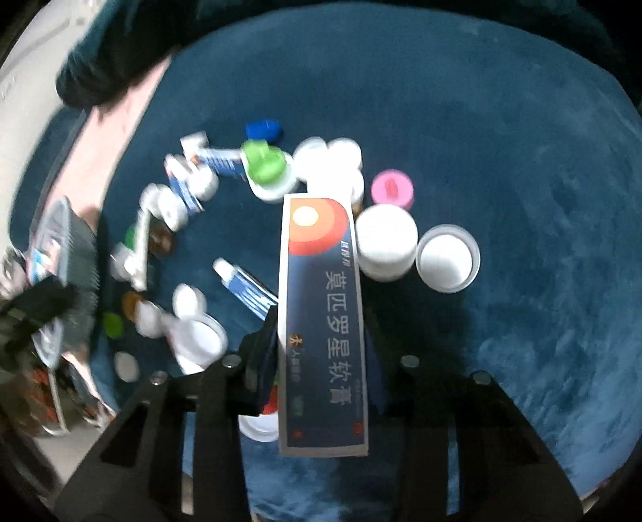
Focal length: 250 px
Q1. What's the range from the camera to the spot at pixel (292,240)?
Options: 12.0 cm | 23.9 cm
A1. 12.0 cm

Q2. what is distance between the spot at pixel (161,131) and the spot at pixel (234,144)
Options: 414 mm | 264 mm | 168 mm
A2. 168 mm

